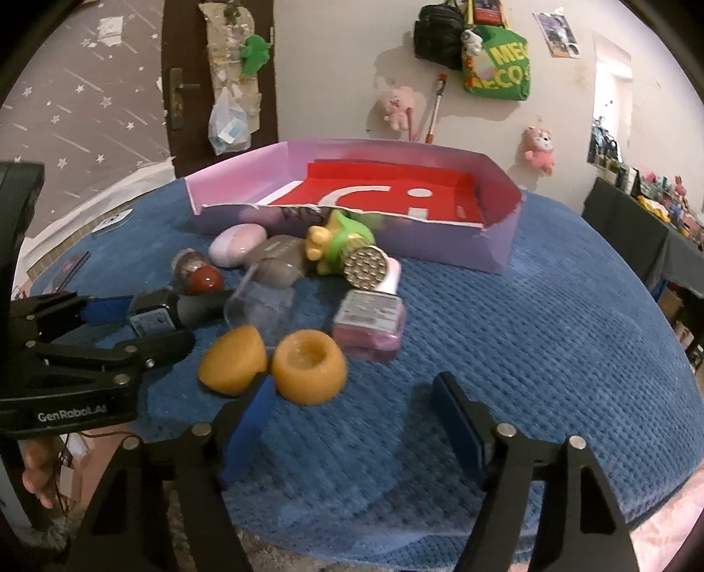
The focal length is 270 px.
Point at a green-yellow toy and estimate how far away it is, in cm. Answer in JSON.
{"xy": [328, 243], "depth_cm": 17.4}
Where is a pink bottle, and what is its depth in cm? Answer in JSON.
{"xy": [370, 318], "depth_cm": 13.4}
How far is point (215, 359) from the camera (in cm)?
11.7
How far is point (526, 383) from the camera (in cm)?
12.0
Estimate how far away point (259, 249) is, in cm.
19.5
